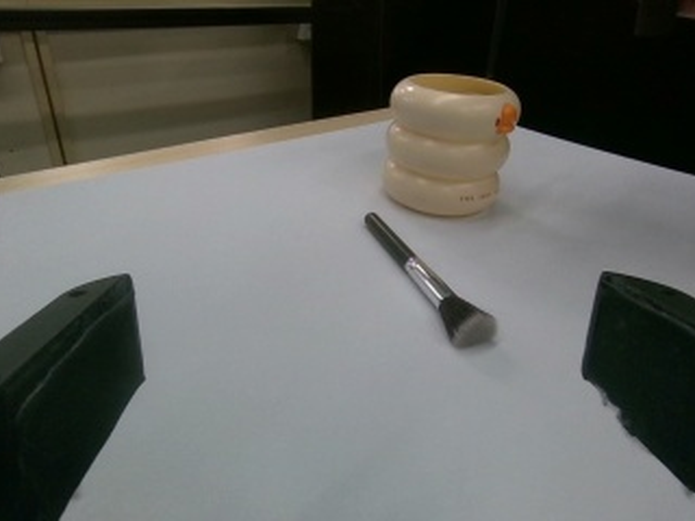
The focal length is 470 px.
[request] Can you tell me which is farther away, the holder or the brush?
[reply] holder
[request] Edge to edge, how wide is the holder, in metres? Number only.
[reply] 0.096
